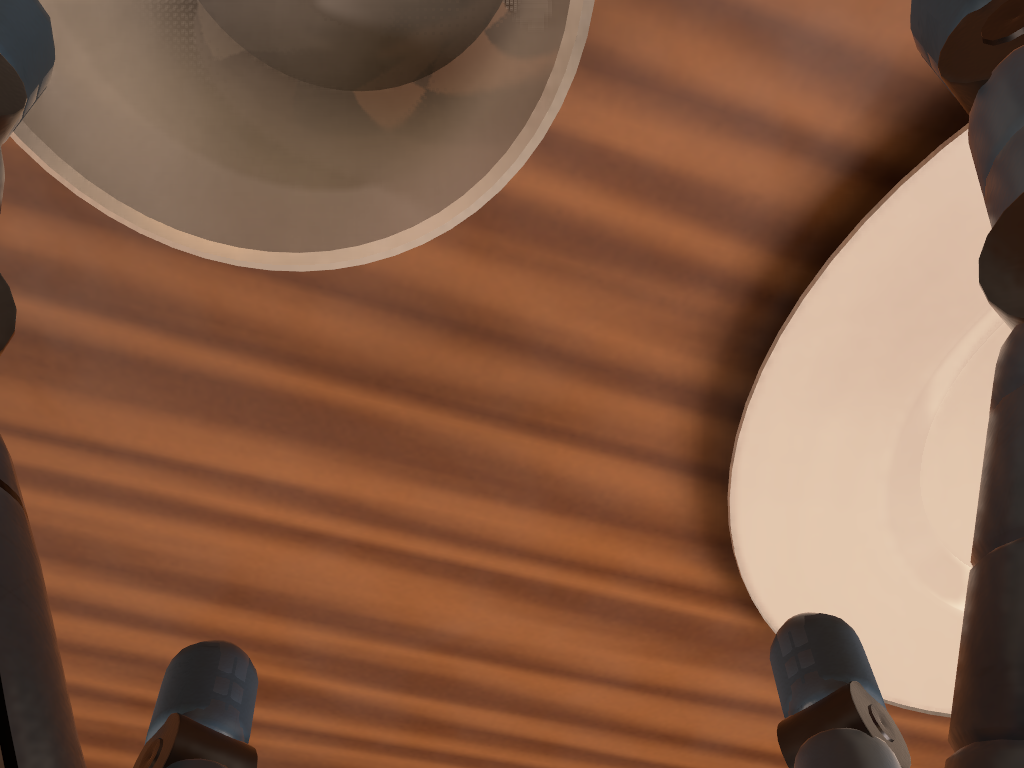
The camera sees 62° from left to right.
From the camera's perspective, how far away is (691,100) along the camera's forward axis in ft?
0.65

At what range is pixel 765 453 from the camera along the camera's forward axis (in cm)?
24.0

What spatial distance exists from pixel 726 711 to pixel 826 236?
0.20 metres

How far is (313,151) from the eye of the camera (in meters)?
0.16

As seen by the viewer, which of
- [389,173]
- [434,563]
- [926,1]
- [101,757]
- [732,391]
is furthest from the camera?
[101,757]

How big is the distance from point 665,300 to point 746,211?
31 millimetres

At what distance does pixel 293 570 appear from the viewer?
0.920 ft

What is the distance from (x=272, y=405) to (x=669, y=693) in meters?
0.19

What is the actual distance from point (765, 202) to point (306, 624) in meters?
0.20

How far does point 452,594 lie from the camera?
0.29 meters

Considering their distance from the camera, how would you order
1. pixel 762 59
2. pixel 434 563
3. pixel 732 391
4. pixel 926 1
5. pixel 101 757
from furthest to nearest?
1. pixel 101 757
2. pixel 434 563
3. pixel 732 391
4. pixel 762 59
5. pixel 926 1

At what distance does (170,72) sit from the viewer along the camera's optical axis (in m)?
0.15

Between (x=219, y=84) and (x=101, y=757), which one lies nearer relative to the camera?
(x=219, y=84)

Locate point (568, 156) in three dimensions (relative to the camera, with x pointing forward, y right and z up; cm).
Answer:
(20.4, 1.4, 5.5)

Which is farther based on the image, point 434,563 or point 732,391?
point 434,563

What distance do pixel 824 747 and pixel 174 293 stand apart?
0.600 feet

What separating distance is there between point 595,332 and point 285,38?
10.7cm

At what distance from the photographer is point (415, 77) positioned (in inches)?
7.25

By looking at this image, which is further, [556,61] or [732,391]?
[732,391]

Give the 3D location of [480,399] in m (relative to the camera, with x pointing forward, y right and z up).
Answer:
(0.244, -0.009, -0.004)

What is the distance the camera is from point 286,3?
0.575ft

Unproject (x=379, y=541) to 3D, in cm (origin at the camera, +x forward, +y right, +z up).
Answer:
(27.4, -4.3, -5.1)

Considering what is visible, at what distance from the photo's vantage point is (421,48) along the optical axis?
0.593ft
